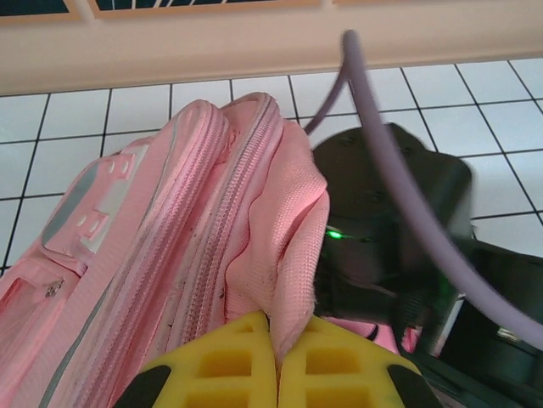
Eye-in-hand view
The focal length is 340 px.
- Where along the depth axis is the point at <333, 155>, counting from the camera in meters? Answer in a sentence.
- The camera is separated from the point at <333, 155> by 0.154 m.
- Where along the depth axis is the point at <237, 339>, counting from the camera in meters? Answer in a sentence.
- The camera is separated from the point at <237, 339> by 0.074 m.
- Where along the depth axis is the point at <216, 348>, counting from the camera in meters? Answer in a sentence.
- The camera is separated from the point at <216, 348> by 0.071 m.
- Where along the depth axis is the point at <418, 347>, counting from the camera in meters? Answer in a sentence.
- The camera is separated from the point at <418, 347> by 0.157 m.
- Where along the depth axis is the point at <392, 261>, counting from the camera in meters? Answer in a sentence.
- The camera is separated from the point at <392, 261> by 0.139 m.
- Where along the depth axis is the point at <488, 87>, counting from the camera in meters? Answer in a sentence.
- The camera is separated from the point at <488, 87> by 0.568 m.
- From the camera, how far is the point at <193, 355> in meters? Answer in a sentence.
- From the viewpoint of this photo, the point at <193, 355> is 0.068 m away.
